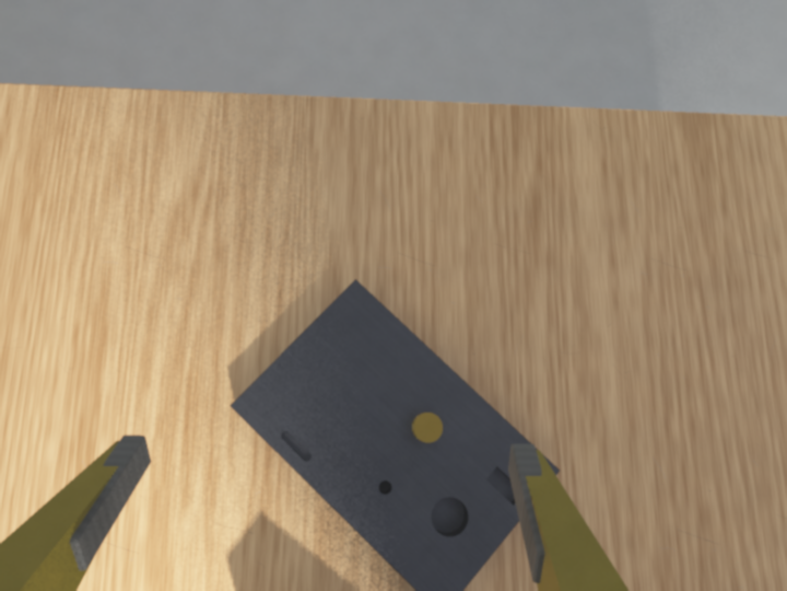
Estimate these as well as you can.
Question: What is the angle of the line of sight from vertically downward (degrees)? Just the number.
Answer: 13

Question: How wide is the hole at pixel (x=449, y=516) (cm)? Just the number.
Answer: 2

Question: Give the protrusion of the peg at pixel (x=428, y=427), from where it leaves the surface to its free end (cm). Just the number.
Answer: 1

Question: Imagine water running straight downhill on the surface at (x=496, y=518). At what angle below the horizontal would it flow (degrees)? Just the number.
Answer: 0

